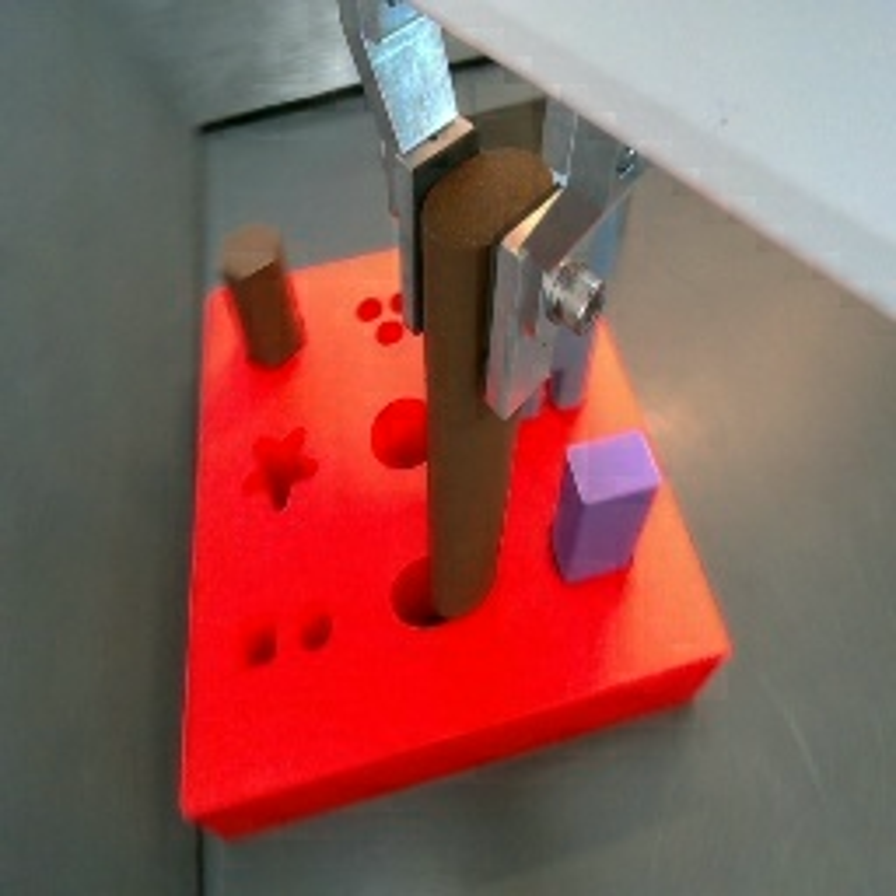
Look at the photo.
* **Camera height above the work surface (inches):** 11
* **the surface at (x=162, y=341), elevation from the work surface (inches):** 1
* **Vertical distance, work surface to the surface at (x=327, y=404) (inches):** 2
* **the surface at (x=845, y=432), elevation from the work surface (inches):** 0
